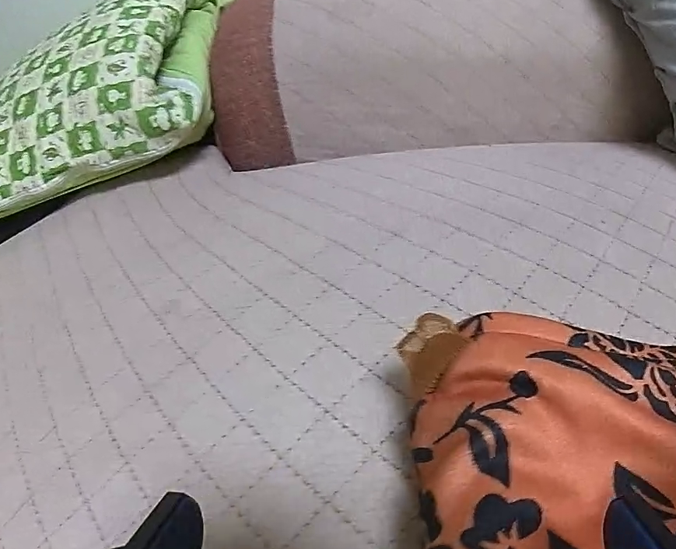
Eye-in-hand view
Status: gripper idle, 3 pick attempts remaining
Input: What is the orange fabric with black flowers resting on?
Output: The pale quilted surface
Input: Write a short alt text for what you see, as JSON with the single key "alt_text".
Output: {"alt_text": "Orange fabric with a black floral print lying on a pale quilted surface, with a green and white patterned cushion behind"}
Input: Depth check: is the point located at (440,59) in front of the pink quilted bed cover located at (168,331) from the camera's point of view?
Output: No
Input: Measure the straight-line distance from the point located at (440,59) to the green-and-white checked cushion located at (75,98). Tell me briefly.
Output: Looks like 41.9 centimetres.
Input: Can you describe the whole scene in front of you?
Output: I'm looking at a pale, pinkish-beige quilted surface, like a covered sofa or bed. An orange fabric item with a black floral print and a tan edge lies at the lower right, and a green and white patterned cushion is at the upper left. At the back is a padded, pale section with a brown band, and part of something grey shows at the upper right.
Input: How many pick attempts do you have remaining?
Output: 3 pick attempts
